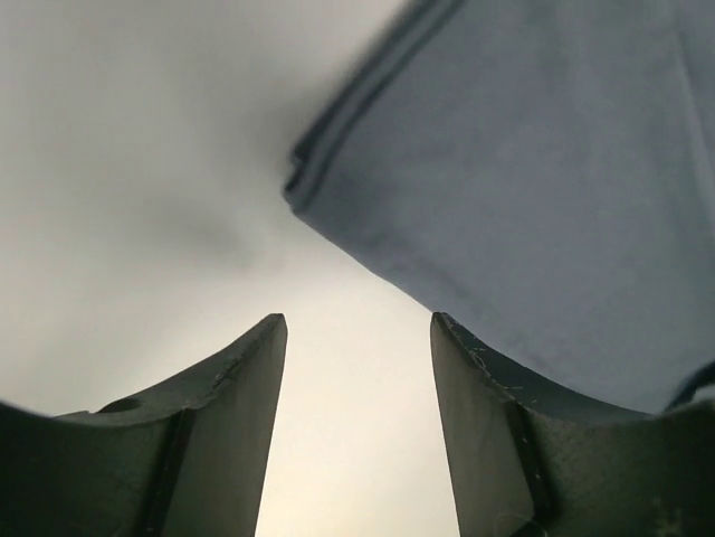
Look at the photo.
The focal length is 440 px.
what is distance of pixel (459,282) to the camera
In cm, please.
Answer:
Approximately 20.4 centimeters.
Guess how far pixel (506,416) is from the lens. In cm, please.
Answer:
Approximately 7.3 centimeters.
Depth to pixel (200,298), please. In cm, please.
Answer:
16.6 centimeters, roughly.
Checking: how far is pixel (541,43) from my camera right now, in cm?
Answer:
Roughly 15.5 centimeters from the viewpoint.
